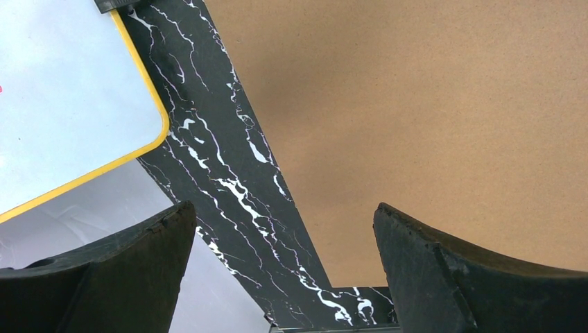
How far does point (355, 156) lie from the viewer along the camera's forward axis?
0.887 feet

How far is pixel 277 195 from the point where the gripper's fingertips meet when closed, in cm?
17.3

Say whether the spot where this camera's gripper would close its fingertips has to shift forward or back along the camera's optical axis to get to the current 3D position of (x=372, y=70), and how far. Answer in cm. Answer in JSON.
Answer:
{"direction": "forward", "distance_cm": 7.7}

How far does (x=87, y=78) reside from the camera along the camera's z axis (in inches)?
9.22

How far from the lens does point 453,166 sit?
0.819 feet

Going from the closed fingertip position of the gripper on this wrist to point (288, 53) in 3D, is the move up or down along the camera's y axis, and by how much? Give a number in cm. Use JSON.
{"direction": "up", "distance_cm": 10.9}

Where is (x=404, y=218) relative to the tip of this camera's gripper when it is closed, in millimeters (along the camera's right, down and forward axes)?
(47, 1, -35)

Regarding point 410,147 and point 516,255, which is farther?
point 516,255

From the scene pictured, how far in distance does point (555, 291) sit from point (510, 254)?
0.293 metres

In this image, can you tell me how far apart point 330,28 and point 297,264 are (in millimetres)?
271

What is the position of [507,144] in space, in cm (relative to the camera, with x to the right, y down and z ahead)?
(16.8, -1.9, 22.8)

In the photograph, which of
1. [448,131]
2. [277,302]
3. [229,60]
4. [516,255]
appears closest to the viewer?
[448,131]

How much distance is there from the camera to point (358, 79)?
0.233 m

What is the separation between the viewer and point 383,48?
21.7cm

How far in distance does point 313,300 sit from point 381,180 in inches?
8.54

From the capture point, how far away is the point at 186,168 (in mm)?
336

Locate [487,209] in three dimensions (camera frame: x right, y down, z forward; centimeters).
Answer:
(17.5, 3.5, 26.2)

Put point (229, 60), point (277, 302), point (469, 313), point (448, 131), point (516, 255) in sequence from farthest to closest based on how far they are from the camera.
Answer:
point (277, 302), point (516, 255), point (229, 60), point (448, 131), point (469, 313)

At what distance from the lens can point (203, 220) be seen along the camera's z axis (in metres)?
0.377

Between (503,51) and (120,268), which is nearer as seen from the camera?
(120,268)

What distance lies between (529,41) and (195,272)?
43.8 centimetres

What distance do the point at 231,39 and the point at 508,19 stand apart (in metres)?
0.194

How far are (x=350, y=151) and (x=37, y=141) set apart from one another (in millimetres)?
250

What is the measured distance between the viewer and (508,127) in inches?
8.71

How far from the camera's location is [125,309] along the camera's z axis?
8.5cm

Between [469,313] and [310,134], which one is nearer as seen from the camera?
[469,313]

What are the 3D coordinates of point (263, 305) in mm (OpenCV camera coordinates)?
(-37, 203, 444)
